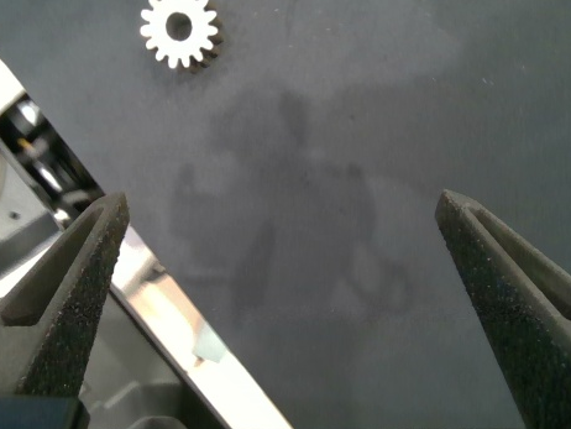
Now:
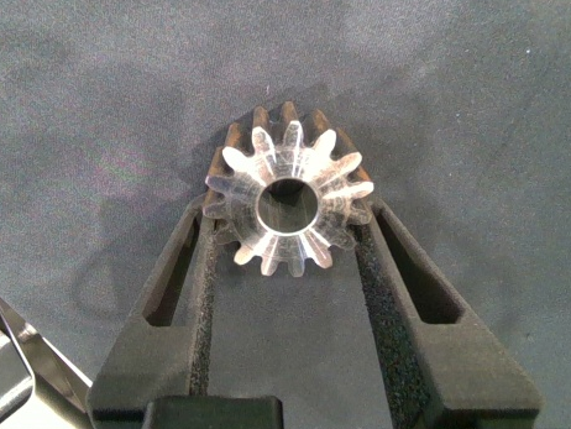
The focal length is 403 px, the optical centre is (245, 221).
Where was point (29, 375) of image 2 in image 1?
[59, 234]
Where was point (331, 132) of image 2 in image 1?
out of view
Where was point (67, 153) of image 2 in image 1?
[91, 21]
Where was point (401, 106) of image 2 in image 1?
out of view
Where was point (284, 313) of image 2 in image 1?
[205, 113]
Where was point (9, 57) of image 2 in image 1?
out of view
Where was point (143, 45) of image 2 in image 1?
out of view
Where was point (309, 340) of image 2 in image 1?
[221, 132]
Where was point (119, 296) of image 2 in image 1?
[114, 108]
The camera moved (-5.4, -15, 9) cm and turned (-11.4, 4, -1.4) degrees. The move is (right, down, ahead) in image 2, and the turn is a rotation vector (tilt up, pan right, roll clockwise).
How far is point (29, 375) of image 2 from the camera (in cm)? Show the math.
Match in image 1: (59, 234)
Lens distortion: small
With the camera's turn undone = (59, 234) rotated by (11.4, -4, 1.4) degrees = (21, 147)
Parallax in y = 147 - 375 = -228 px
Pixels from centre = 147 - 221 = -74 px
Depth = (focal length * move down - pixels from centre * move ahead) / parallax = (403 * (-15) - (-74) * 9) / (-228) = (-6045 - (-666)) / (-228) = -5379 / (-228) = 23.6 cm
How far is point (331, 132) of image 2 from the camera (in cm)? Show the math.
Match in image 1: out of view, so can't triangulate
Depth ~ 9.8 cm
